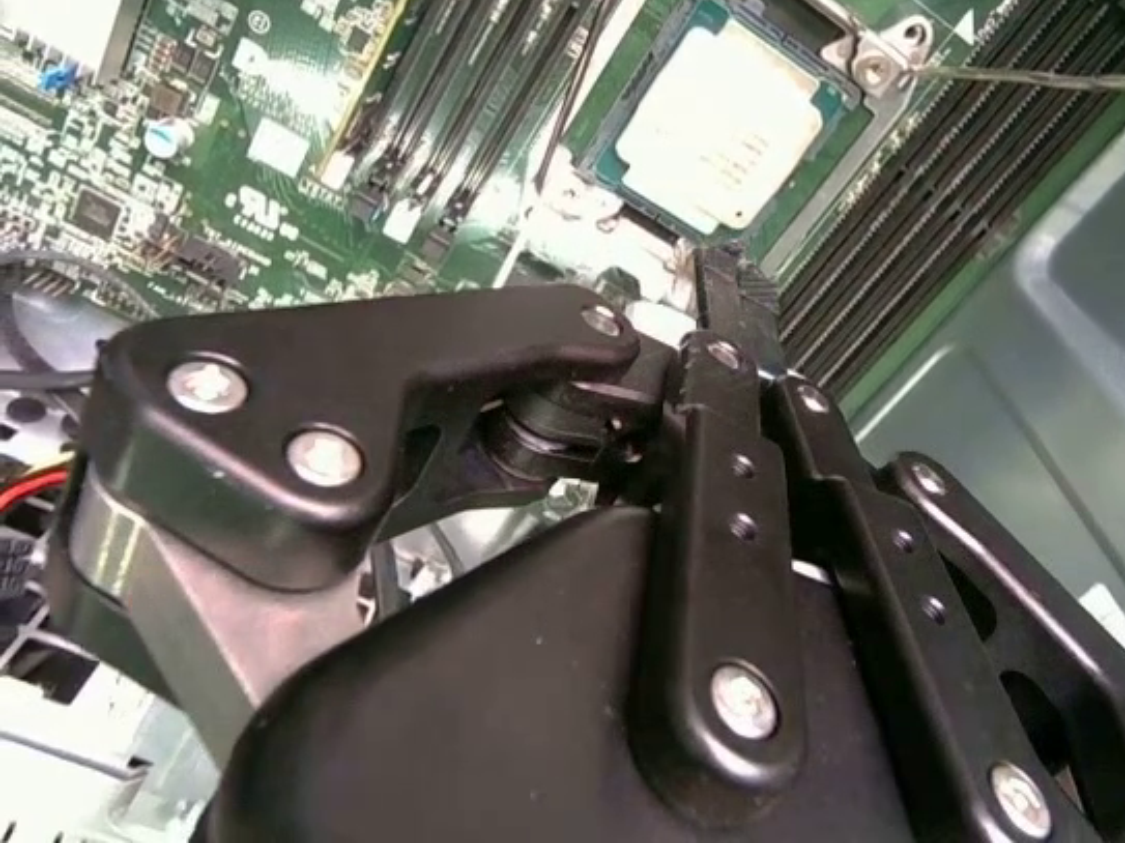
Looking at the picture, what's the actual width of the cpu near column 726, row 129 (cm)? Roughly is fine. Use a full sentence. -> Measured across, the cpu near column 726, row 129 comes to 4 cm.
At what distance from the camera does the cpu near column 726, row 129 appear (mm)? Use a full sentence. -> In this image, the depth of the cpu near column 726, row 129 is roughly 208 mm.
